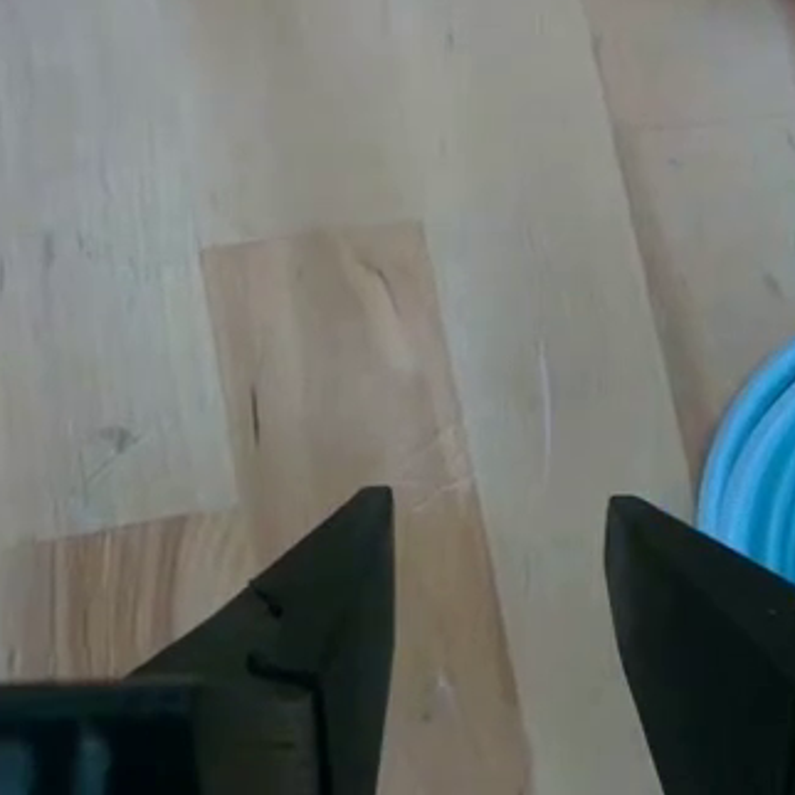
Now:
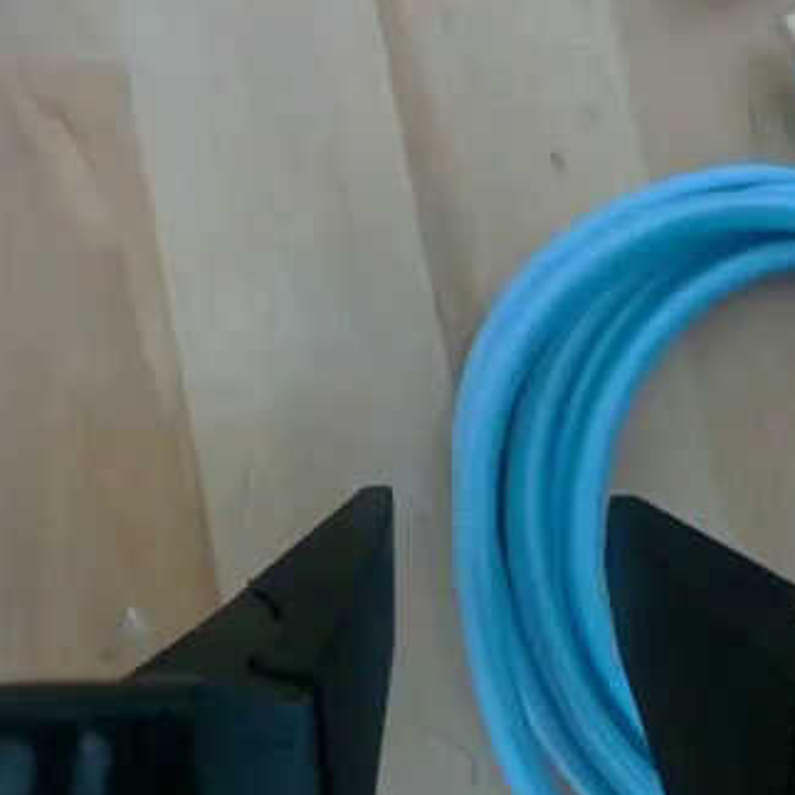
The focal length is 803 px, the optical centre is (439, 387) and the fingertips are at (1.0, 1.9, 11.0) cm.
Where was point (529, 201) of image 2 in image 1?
[750, 323]
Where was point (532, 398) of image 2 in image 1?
[766, 499]
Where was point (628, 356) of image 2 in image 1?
out of view
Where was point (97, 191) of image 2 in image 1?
[402, 329]
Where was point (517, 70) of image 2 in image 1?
[736, 207]
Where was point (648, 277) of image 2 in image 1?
out of view
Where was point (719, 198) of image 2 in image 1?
out of view
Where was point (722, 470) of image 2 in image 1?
out of view
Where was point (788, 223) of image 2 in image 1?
out of view
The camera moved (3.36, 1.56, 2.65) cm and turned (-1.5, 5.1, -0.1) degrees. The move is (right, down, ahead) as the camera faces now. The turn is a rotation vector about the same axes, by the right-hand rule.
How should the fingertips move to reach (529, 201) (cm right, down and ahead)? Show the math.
Same point in image 1: (750, 323)
Lens distortion: small
Corrected for the turn = (750, 323) rotated by (1.5, -5.1, 0.1) degrees = (671, 304)
Parallax in x = 671 - 529 = 142 px
Pixels from centre = 671 - 439 = 232 px
Depth = (focal length * move right - pixels from centre * move ahead) / parallax = (803 * 3.36 - 232 * 2.65) / 142 = (2698.08 - 614.8) / 142 = 2083.28 / 142 = 14.7 cm
Right of the camera = (x - centre x) * depth / focal length = (529 - 439) * 14.7 / 803 = 1.6 cm
Down from the camera = (y - centre y) * depth / focal length = (201 - 387) * 14.7 / 803 = -3.4 cm
Offset = (right, down, depth) - fingertips = (1.6, -3.4, 14.7) - (1.0, 1.9, 11.0) = (0.6, -5.3, 3.7) cm
Would closing now pinch that exact spot? no
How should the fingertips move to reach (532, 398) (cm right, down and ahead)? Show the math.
Same point in image 1: (766, 499)
Lens distortion: small
Corrected for the turn = (766, 499) rotated by (1.5, -5.1, 0.1) degrees = (684, 475)
Parallax in x = 684 - 532 = 152 px
Pixels from centre = 684 - 439 = 245 px
Depth = (focal length * move right - pixels from centre * move ahead) / parallax = (803 * 3.36 - 245 * 2.65) / 152 = (2698.08 - 649.25) / 152 = 2048.83 / 152 = 13.5 cm
Right of the camera = (x - centre x) * depth / focal length = (532 - 439) * 13.5 / 803 = 1.6 cm
Down from the camera = (y - centre y) * depth / focal length = (398 - 387) * 13.5 / 803 = 0.2 cm
Offset = (right, down, depth) - fingertips = (1.6, 0.2, 13.5) - (1.0, 1.9, 11.0) = (0.6, -1.7, 2.5) cm
Would closing now pinch that exact spot? no
